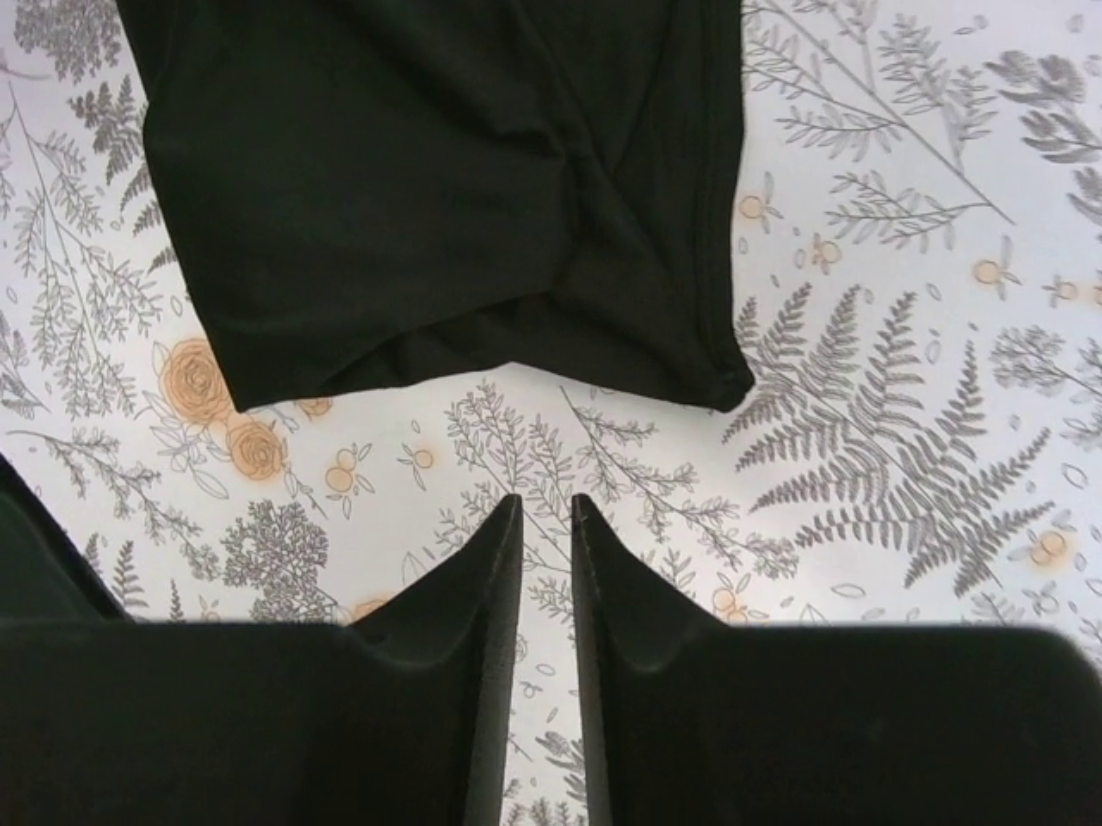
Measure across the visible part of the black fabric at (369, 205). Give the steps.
Real size ≈ 23.8 cm
Edge pixels: (162, 205), (730, 205)
Apparent size = 730 − 162 = 568 px
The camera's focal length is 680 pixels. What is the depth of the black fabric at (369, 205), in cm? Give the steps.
Distance from the camera = focal length × real size / apparent size = 680 × 23.8 / 568 = 28.5 cm
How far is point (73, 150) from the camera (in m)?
0.304
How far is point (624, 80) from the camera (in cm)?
25.6
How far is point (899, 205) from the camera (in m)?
0.247
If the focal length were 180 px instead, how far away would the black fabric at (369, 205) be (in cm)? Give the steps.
Distance from the camera = focal length × real size / apparent size = 180 × 23.8 / 568 = 7.5 cm
